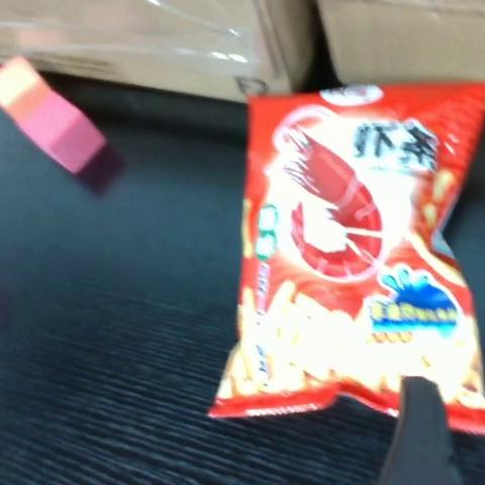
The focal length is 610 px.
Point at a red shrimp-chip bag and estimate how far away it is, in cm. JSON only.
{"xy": [356, 302], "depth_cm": 33.3}
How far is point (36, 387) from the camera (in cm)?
40.5
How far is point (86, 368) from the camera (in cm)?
40.6
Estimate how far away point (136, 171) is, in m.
0.466
